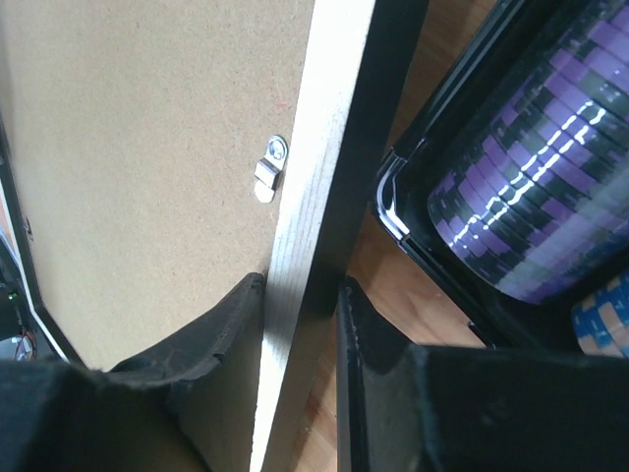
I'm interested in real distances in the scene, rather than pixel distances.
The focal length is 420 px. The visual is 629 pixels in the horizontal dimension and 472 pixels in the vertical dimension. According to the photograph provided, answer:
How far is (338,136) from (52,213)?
0.301 meters

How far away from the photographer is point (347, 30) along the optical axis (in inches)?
3.75

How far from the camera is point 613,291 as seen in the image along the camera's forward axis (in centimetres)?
8.8

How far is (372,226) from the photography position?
16.4 cm

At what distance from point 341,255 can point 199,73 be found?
0.091m

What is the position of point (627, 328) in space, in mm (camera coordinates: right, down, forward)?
(61, 18, 82)

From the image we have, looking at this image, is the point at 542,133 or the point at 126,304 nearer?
the point at 542,133

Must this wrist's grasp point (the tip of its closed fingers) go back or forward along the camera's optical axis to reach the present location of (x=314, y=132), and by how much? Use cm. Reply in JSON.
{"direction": "back", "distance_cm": 3.8}

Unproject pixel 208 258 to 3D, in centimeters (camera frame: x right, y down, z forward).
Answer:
(-4.8, 1.0, 19.0)

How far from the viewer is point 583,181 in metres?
0.077

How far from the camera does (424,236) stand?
0.349ft

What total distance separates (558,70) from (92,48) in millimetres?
213

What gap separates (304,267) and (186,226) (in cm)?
9.1

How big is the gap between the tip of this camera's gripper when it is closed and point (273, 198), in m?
0.032

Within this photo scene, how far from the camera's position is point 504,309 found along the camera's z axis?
97 millimetres

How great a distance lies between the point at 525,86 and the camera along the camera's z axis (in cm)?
8.7

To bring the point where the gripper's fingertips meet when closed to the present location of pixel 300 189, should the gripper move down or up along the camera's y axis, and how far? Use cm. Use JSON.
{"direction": "up", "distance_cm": 3.0}

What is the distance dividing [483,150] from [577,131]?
2.0cm

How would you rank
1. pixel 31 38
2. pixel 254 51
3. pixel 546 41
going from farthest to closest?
pixel 31 38
pixel 254 51
pixel 546 41

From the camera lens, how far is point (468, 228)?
9.3cm

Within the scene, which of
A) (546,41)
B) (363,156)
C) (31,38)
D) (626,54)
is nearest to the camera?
(626,54)

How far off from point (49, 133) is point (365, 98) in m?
0.263

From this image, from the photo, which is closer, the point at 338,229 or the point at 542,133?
the point at 542,133

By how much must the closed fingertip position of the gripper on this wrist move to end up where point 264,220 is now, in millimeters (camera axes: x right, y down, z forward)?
(-11, -23, 8)

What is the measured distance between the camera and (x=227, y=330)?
9.3cm

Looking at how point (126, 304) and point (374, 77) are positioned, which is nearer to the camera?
point (374, 77)

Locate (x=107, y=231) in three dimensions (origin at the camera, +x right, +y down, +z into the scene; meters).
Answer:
(-0.129, -0.003, 0.261)
